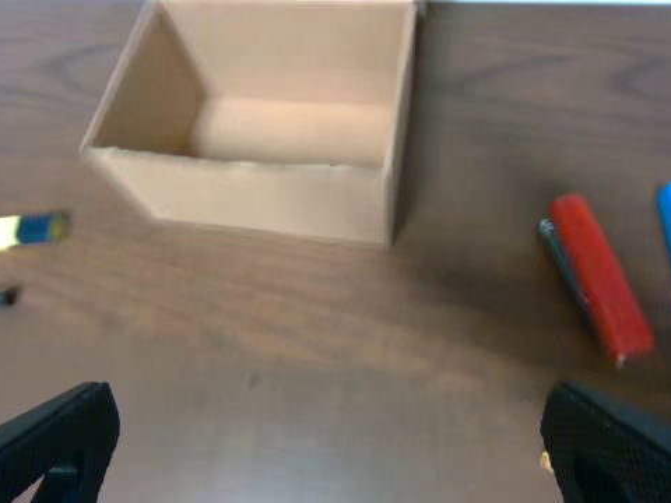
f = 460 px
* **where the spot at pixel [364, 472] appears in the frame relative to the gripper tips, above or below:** below
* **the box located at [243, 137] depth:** 391 millimetres
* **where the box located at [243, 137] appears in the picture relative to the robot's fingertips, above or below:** above
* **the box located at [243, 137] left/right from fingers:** 73 millimetres left
